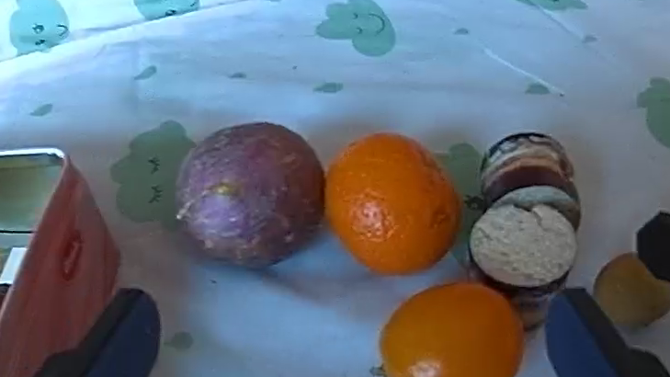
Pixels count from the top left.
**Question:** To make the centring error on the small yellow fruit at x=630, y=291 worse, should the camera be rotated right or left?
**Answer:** left

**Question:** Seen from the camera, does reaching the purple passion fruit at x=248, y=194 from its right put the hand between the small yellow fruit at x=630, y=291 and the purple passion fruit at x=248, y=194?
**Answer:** yes

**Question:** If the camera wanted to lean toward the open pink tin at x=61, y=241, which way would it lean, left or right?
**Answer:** left

